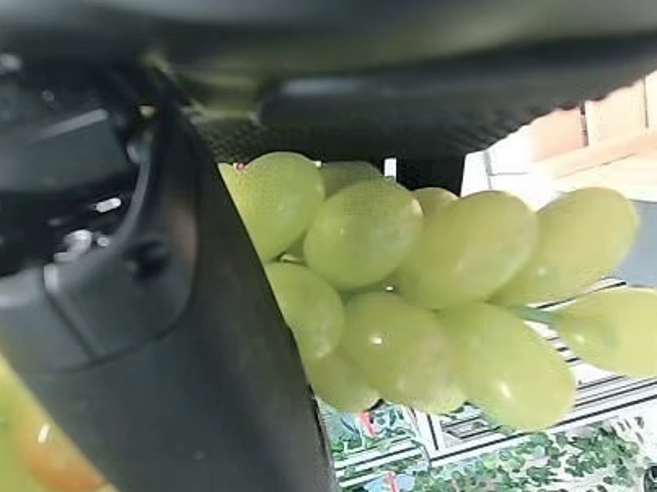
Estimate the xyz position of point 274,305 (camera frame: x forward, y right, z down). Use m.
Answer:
(0.077, -0.009, 0.009)

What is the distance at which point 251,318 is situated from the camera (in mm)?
69

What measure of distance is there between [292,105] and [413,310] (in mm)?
51

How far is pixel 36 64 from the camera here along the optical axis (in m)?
0.054

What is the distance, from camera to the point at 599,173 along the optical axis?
531 mm

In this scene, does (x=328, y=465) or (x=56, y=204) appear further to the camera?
(x=328, y=465)

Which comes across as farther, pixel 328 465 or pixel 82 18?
pixel 328 465

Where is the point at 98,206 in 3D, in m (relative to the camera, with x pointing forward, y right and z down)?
(0.058, -0.028, -0.005)

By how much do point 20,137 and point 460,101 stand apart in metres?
0.055

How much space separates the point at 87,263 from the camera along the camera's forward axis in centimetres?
5.3

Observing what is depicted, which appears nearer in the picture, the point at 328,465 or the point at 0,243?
the point at 0,243

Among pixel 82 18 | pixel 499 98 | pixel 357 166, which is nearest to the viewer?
pixel 82 18

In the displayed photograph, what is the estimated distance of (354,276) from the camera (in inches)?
3.98

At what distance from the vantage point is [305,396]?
0.267 feet

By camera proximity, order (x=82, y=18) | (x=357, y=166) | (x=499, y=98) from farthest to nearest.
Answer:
1. (x=357, y=166)
2. (x=499, y=98)
3. (x=82, y=18)

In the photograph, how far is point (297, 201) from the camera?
9.9cm

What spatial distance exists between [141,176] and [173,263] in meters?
0.010

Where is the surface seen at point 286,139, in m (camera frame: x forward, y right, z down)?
(0.091, -0.008, -0.019)

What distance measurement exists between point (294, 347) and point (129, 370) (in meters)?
0.029

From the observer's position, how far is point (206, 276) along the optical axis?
61mm

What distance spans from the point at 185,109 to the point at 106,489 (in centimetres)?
7.2

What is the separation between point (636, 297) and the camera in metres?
0.112
